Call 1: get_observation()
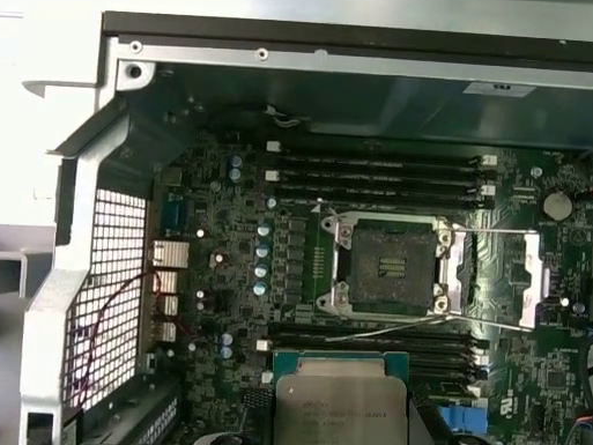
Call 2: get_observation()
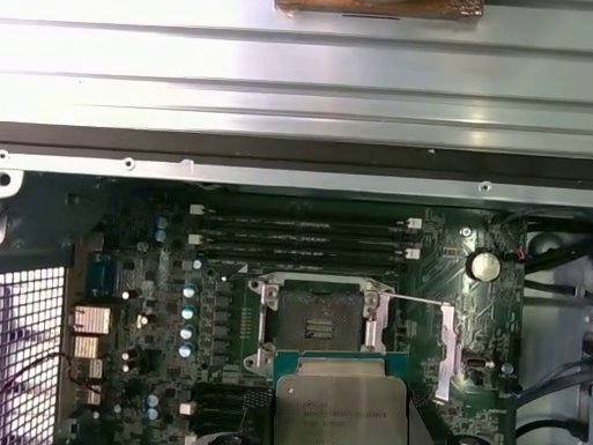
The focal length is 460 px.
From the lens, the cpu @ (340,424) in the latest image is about 5.8 inches away.
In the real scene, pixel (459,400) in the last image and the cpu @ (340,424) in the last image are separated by 8.1 inches, point to point.
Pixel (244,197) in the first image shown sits 12.9 inches from the camera.
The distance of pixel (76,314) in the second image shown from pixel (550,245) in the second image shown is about 13.2 inches.
